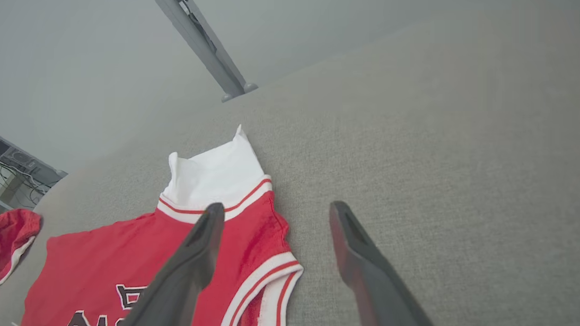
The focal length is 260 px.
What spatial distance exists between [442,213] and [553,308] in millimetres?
71

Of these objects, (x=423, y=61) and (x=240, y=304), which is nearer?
(x=240, y=304)

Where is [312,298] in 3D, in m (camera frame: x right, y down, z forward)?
(0.016, 0.093, 0.172)

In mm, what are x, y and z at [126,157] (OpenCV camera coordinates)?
(-298, -11, 461)

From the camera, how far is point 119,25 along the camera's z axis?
600mm

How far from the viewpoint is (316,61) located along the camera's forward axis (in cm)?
65.6

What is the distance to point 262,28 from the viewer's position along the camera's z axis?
23.82 inches

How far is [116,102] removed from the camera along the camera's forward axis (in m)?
0.772

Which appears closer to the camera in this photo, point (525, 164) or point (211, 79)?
point (525, 164)

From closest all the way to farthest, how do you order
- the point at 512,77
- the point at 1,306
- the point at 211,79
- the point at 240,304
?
the point at 240,304, the point at 512,77, the point at 1,306, the point at 211,79

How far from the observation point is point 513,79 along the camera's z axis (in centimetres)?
22.2

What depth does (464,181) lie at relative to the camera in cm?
18.5

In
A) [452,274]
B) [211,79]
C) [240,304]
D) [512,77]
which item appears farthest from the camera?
[211,79]

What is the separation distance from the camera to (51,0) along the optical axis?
557mm

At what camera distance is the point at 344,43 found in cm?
62.1

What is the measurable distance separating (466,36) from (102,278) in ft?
1.530

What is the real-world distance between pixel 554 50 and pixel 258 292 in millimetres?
311

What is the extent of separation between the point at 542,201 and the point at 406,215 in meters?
0.076

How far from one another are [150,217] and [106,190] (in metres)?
0.179

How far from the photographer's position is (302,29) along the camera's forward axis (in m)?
0.602

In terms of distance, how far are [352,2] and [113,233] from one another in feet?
1.934

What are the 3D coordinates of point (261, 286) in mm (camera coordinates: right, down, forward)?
(-21, 89, 181)

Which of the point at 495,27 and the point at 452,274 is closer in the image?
the point at 452,274
